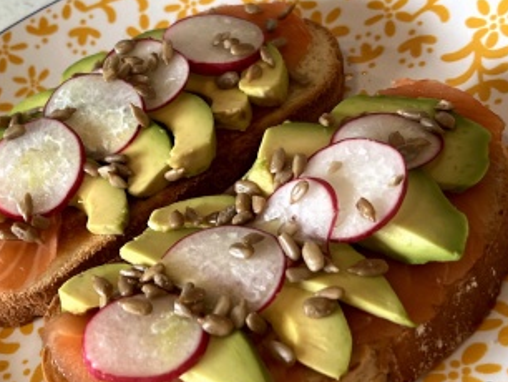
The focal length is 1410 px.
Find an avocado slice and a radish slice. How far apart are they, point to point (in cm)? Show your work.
Avocado slice: at (455, 140), depth: about 38.3 cm
Radish slice: at (141, 342), depth: about 35.7 cm
Offset across the image: about 10.0 cm
Depth offset = 38.3 - 35.7 = 2.6 cm
Straight-line distance = sqrt(offset across the image^2 + depth offset^2) = sqrt(10.0^2 + 2.6^2) = 10.3 cm
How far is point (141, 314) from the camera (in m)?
0.36
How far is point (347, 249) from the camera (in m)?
0.36
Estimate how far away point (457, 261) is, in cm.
36.4
